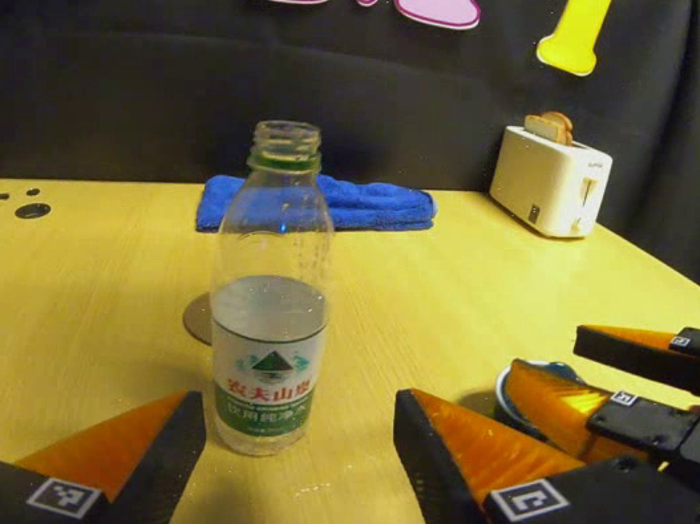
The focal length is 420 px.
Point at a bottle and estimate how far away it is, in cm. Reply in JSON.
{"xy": [275, 224], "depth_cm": 18.0}
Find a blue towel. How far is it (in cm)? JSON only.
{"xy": [371, 204], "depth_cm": 58.8}
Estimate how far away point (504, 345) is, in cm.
36.0
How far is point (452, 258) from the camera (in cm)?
52.4
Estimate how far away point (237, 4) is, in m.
0.507
